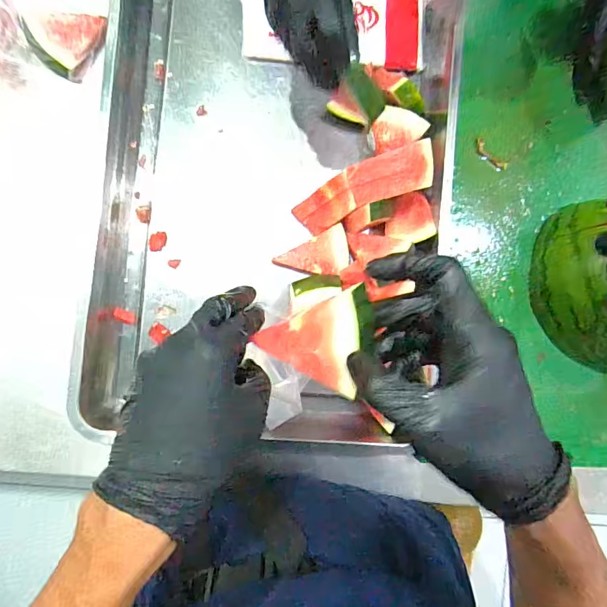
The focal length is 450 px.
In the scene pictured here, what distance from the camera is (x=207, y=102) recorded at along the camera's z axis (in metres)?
0.52

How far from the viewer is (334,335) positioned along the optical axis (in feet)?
0.89

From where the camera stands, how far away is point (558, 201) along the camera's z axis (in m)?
0.55

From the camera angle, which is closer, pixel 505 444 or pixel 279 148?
pixel 505 444

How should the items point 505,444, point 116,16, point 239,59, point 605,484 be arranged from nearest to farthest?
point 505,444, point 116,16, point 239,59, point 605,484

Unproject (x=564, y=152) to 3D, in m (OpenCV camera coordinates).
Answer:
(0.328, -0.190, 0.561)

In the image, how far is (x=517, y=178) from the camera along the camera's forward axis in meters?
0.56

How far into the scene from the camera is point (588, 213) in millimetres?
507

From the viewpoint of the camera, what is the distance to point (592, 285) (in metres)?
0.49

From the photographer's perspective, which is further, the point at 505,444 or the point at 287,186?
the point at 287,186

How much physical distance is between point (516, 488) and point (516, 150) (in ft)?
1.52

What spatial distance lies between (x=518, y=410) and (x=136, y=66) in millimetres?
514

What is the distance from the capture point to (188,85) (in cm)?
51.9

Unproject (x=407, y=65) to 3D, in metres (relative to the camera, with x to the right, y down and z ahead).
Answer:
(0.127, -0.291, 0.545)

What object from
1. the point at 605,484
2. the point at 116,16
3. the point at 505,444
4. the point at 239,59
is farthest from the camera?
the point at 605,484

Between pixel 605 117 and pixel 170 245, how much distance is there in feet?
1.83

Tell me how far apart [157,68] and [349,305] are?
1.371ft

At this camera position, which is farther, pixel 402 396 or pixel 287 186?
pixel 287 186

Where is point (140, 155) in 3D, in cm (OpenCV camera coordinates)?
(-18.5, -16.8, 50.5)

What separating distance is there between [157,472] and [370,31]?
21.38 inches

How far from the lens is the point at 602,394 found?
0.56m

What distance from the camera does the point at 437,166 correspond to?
1.692 feet

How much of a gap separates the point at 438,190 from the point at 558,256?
0.521 feet
